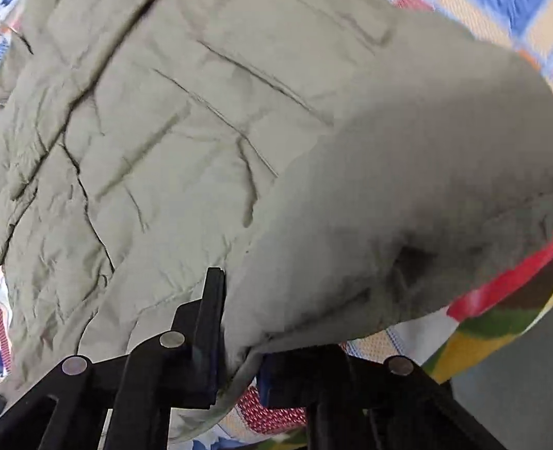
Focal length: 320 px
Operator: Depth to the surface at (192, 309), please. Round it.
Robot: Depth: 10 cm.
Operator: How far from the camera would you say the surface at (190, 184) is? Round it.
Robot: About 20 cm from the camera.
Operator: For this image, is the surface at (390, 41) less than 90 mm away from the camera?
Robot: no
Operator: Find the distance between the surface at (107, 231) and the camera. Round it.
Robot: Close to 24 cm.
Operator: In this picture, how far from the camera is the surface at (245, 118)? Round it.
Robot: Estimated at 19 cm.
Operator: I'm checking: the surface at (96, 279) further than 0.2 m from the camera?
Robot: yes
